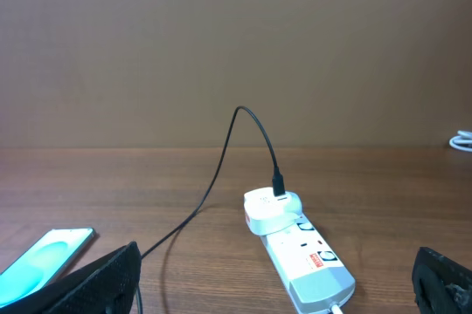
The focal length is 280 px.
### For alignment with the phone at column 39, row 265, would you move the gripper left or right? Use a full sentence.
Measured against the claw, the phone at column 39, row 265 lies left.

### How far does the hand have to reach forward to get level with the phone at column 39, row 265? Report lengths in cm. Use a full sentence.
Only counting the approach direction, the phone at column 39, row 265 is forward of the fingertip plane by 17.6 cm.

